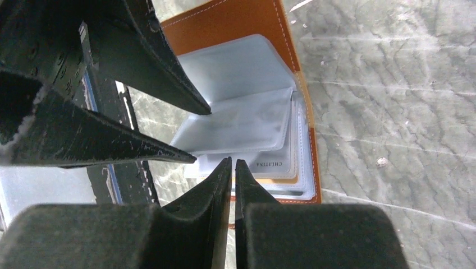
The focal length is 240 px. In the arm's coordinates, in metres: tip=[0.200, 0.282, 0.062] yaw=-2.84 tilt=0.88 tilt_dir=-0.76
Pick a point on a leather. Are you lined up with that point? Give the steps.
Leather: at (223, 21)
Spot straight below the gripper: (268, 149)
Offset right in the image ≈ -0.010 m
Offset up in the image ≈ 0.086 m
Image right, in the arm's axes = (cos(yaw), sin(yaw)) = (cos(-2.84), sin(-2.84)) = (-0.955, -0.297)
Image up, in the arm's axes = (-sin(yaw), cos(yaw)) = (0.297, -0.955)
Move = offset right · image right + offset up · image up = -0.010 · (-0.955, -0.297) + 0.086 · (0.297, -0.955) = (0.035, -0.079) m
Target = tip + move = (0.200, 0.282) + (0.035, -0.079) = (0.235, 0.203) m
Length of the move = √(0.035² + (-0.079)²) = 0.086 m
Lined up (within 0.02 m)? 0.086 ≥ 0.02, so no
